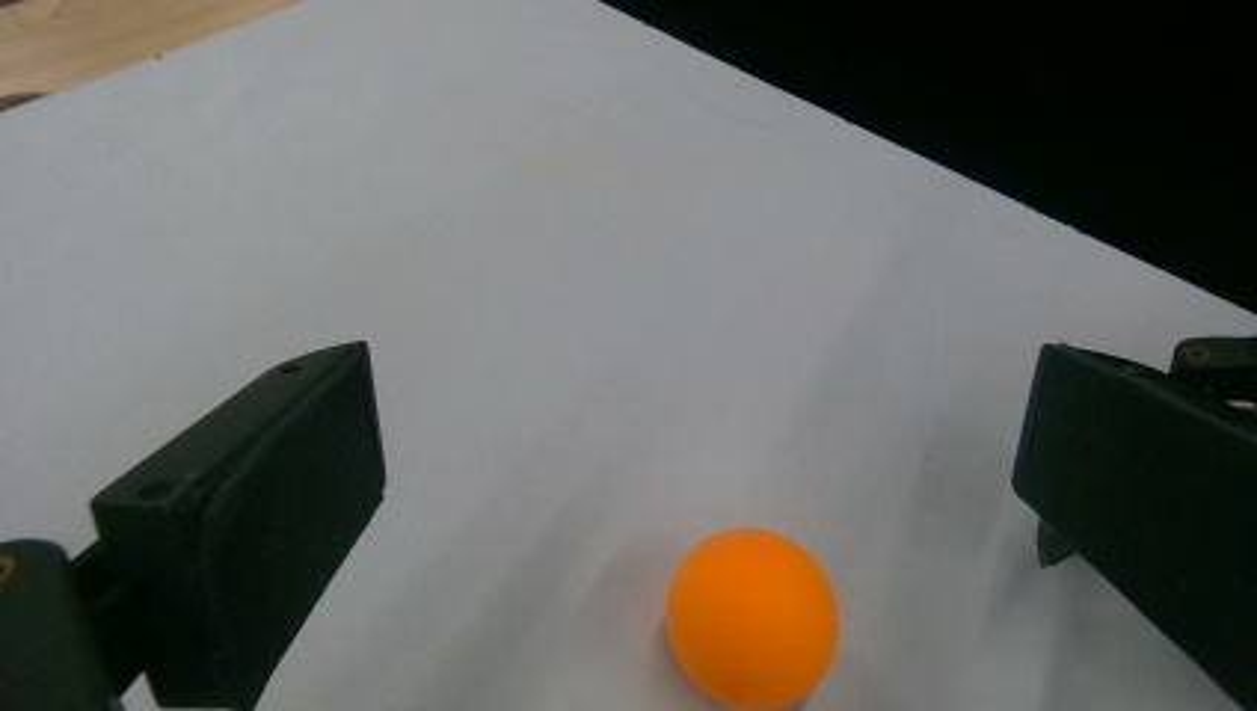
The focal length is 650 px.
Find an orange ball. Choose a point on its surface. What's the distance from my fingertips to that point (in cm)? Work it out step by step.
Where the fingertips would meet: at (685, 367), depth ≈ 11.2 cm
Orange ball: at (751, 599), depth ≈ 13.7 cm
Forward = object depth - fingertip depth = 13.7 - 11.2 = 2.5 cm
Right of the fingertips ≈ 1.6 cm
Down from the fingertips ≈ 5.0 cm
Straight-line distance = √(forward² + right² + down²) = √(2.5² + 1.6² + 5.0²) = 5.8 cm
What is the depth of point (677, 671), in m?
0.16
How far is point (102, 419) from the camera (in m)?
0.17
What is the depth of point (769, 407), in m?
0.21
